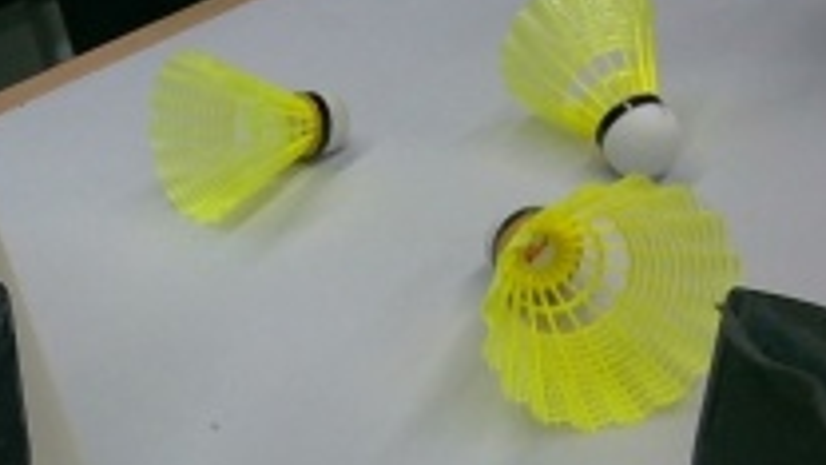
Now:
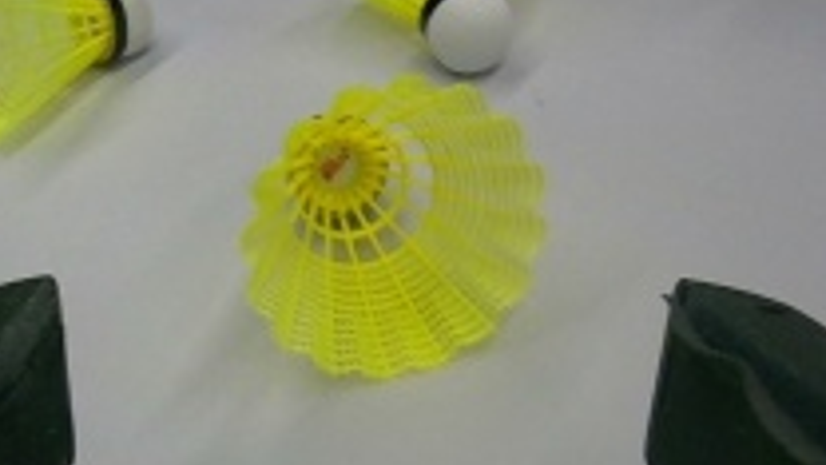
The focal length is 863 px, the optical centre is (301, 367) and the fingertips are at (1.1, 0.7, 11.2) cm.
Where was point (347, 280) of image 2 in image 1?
[550, 347]
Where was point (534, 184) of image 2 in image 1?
[729, 271]
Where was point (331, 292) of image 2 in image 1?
[539, 356]
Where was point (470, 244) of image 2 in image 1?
[664, 320]
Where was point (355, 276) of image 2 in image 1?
[556, 344]
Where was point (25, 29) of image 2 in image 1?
[246, 127]
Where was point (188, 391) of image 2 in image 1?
[410, 435]
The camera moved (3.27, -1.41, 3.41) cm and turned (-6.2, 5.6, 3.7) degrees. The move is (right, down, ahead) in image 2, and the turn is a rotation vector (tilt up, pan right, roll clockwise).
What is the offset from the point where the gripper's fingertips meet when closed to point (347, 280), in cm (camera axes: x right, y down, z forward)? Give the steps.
In image 1: (550, 347)
Lens distortion: small
Without the rotation = (550, 347) rotated by (6.2, -5.6, -3.7) degrees = (458, 241)
Parallax in x = 458 - 347 = 111 px
Pixels from centre = 458 - 301 = 157 px
Depth = (focal length * move right - pixels from centre * move ahead) / parallax = (863 * 3.27 - 157 * 3.41) / 111 = (2822.01 - 535.37) / 111 = 2286.64 / 111 = 20.6 cm
Right of the camera = (x - centre x) * depth / focal length = (347 - 301) * 20.6 / 863 = 1.1 cm
Down from the camera = (y - centre y) * depth / focal length = (280 - 367) * 20.6 / 863 = -2.1 cm
From the fingertips = (right, down, depth) - fingertips = (1.1, -2.1, 20.6) - (1.1, 0.7, 11.2) = (0.0, -2.8, 9.4) cm
Between the fingers? no
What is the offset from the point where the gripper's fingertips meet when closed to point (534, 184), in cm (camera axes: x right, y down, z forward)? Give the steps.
In image 1: (729, 271)
Lens distortion: small
Without the rotation = (729, 271) rotated by (6.2, -5.6, -3.7) degrees = (626, 157)
Parallax in x = 626 - 534 = 92 px
Pixels from centre = 626 - 301 = 325 px
Depth = (focal length * move right - pixels from centre * move ahead) / parallax = (863 * 3.27 - 325 * 3.41) / 92 = (2822.01 - 1108.25) / 92 = 1713.76 / 92 = 18.6 cm
Right of the camera = (x - centre x) * depth / focal length = (534 - 301) * 18.6 / 863 = 5.0 cm
Down from the camera = (y - centre y) * depth / focal length = (184 - 367) * 18.6 / 863 = -3.9 cm
From the fingertips = (right, down, depth) - fingertips = (5.0, -3.9, 18.6) - (1.1, 0.7, 11.2) = (3.9, -4.6, 7.4) cm
Between the fingers? no
